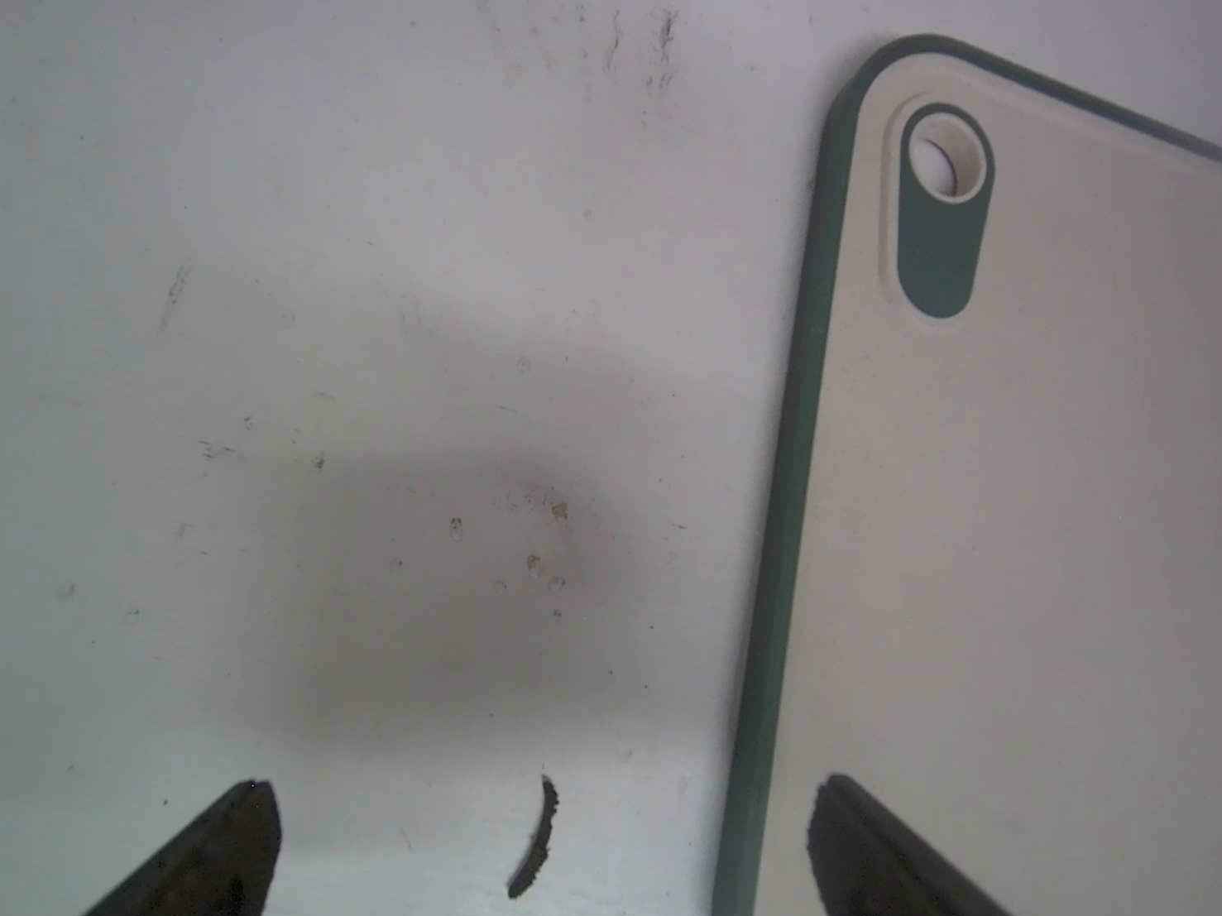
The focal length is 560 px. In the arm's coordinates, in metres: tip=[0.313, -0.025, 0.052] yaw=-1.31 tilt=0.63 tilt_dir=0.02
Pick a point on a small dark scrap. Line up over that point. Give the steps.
Small dark scrap: pixel (543, 841)
Spot straight below the gripper: (520, 733)
Gap right in the image ≈ 0.005 m
Gap up in the image ≈ -0.024 m
Image right, in the arm's axes = (cos(yaw), sin(yaw)) = (cos(-1.31), sin(-1.31)) = (0.258, -0.966)
Image up, in the arm's axes = (-sin(yaw), cos(yaw)) = (0.966, 0.258)
Move = gap right × image right + gap up × image up = 0.005 × (0.258, -0.966) + (-0.024) × (0.966, 0.258) = (-0.022, -0.011) m
Goal = tip + move = (0.313, -0.025) + (-0.022, -0.011) = (0.291, -0.036) m
Distance to move = √((-0.022)² + (-0.011)²) = 0.025 m
Lined up before moving (within 0.02 m)? 0.025 ≥ 0.02, so no
